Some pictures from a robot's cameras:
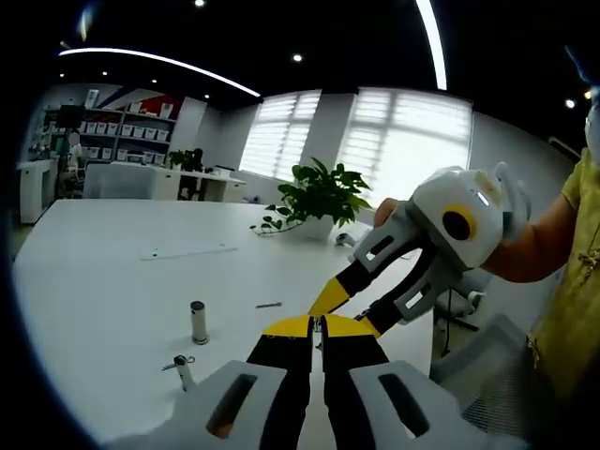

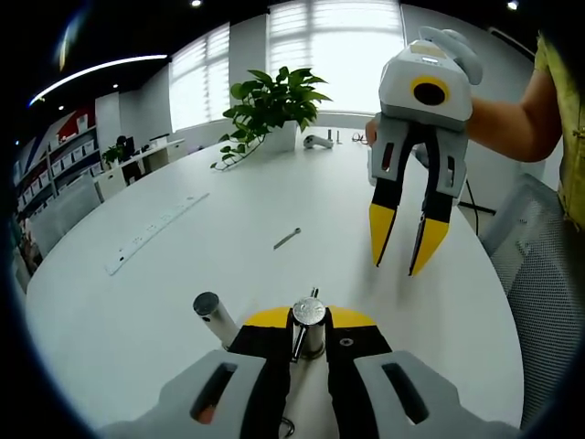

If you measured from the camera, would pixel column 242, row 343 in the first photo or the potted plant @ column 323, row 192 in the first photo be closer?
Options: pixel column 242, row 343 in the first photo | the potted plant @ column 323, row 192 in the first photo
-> pixel column 242, row 343 in the first photo
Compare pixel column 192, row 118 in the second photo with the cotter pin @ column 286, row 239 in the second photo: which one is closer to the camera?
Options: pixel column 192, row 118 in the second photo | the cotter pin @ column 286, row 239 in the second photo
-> the cotter pin @ column 286, row 239 in the second photo
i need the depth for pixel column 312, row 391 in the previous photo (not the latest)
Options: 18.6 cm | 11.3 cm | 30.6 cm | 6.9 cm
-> 18.6 cm
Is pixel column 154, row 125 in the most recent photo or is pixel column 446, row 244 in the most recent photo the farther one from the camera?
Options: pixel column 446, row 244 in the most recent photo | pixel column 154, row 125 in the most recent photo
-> pixel column 154, row 125 in the most recent photo
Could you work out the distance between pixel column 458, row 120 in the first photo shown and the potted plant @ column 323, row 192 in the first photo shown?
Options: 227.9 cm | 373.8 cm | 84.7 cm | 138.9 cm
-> 227.9 cm
